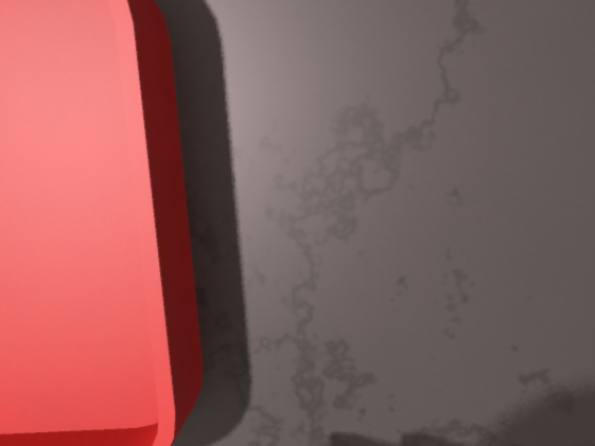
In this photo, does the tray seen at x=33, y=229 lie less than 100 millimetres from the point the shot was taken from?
no

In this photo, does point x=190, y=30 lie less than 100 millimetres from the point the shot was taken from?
no

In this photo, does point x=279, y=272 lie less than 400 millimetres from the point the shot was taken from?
yes

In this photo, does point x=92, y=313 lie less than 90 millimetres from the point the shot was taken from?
no

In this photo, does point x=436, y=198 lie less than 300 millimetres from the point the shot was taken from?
yes

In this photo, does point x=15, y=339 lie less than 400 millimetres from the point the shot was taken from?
yes

